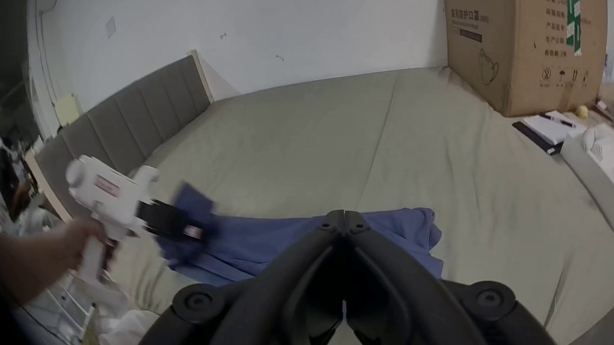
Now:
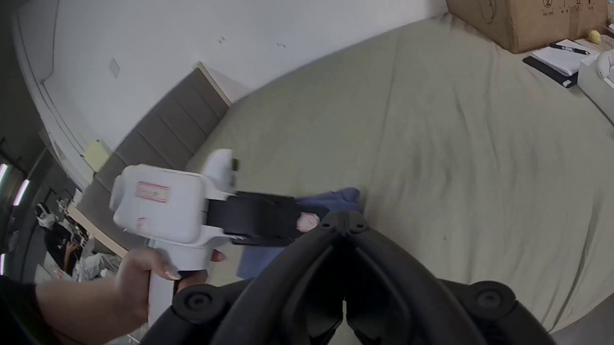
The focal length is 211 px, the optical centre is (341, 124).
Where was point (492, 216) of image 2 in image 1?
[470, 264]
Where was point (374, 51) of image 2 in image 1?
[370, 87]
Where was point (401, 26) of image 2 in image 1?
[400, 70]
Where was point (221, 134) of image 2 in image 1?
[197, 130]
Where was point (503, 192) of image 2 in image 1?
[483, 243]
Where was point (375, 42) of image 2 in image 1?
[372, 79]
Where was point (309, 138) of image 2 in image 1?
[292, 158]
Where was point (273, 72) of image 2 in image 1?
[265, 82]
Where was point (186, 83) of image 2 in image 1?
[176, 67]
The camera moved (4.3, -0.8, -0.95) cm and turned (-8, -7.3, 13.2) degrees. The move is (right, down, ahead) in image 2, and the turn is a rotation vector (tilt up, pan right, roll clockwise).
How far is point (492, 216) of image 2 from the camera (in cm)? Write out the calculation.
Same point in image 1: (470, 264)
Lens distortion: too large to triangulate
Depth by eye: about 23.2 cm
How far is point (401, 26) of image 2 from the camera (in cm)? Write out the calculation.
Same point in image 1: (400, 70)
Lens distortion: too large to triangulate
Depth by eye: about 99.4 cm
